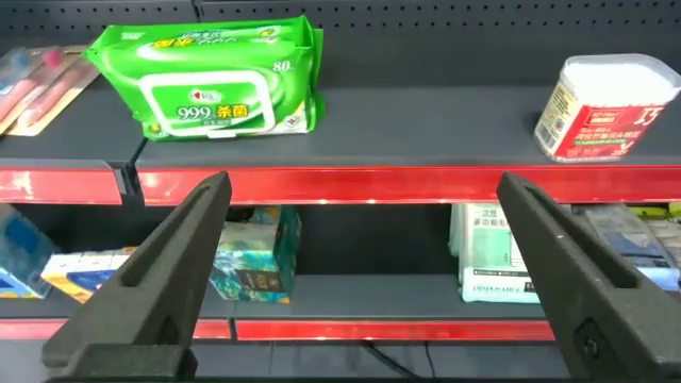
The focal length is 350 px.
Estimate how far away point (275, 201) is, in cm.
35.9
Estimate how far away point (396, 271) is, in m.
0.706
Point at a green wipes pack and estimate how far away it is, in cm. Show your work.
Pixel: (209, 80)
Endpoints: (111, 85), (317, 73)
Size in the image = sqrt((317 - 111)^2 + (85 - 73)^2) = 206 px
Physical size ≈ 18.8 cm
Distance = focal length * physical size / size in the image = 350 * 18.8 / 206 = 31.9 cm
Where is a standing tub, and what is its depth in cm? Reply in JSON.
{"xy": [608, 106], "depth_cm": 29.1}
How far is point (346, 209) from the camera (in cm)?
79.9
